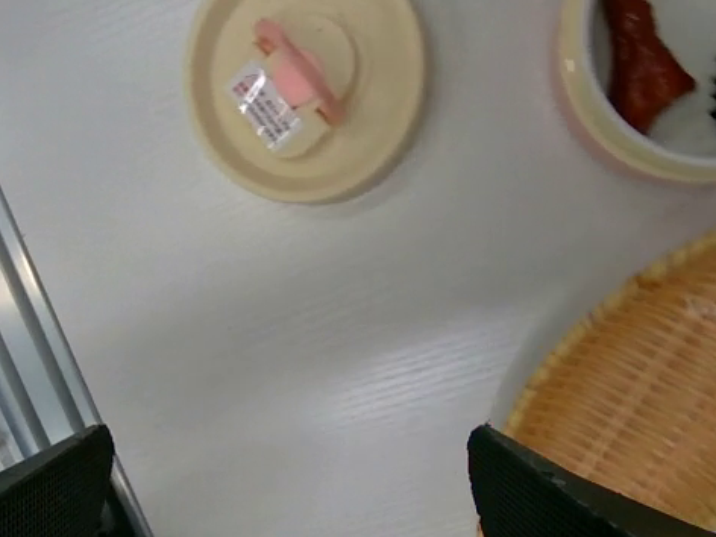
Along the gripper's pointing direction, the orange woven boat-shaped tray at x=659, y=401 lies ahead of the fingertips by 83 millimetres.
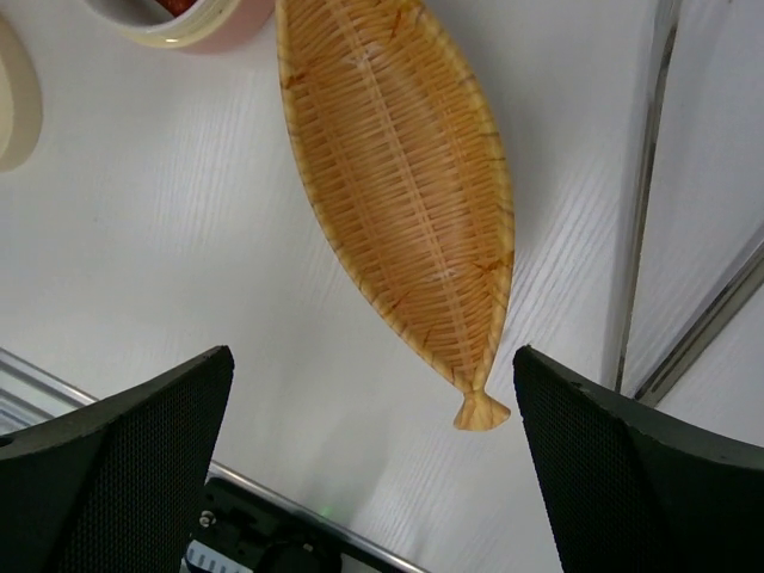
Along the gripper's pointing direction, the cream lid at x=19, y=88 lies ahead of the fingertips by 219 millimetres.
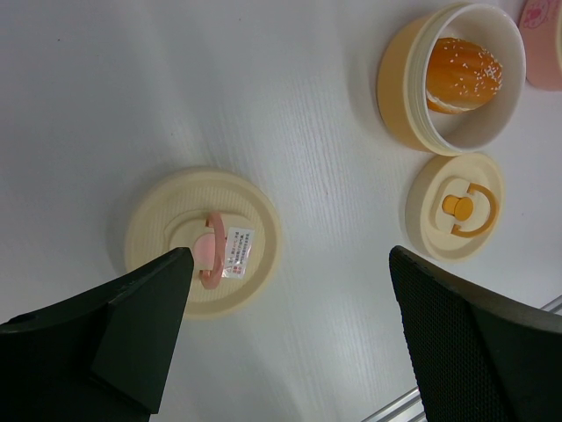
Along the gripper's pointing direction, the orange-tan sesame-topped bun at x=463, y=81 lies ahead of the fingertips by 158 millimetres.
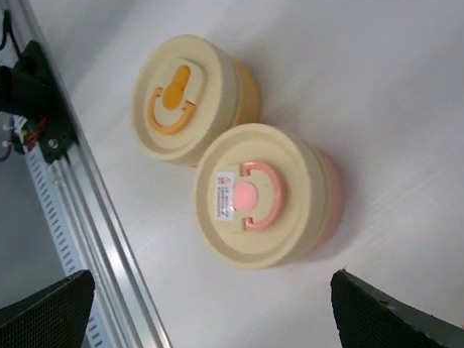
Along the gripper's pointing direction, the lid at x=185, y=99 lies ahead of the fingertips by 228 millimetres.
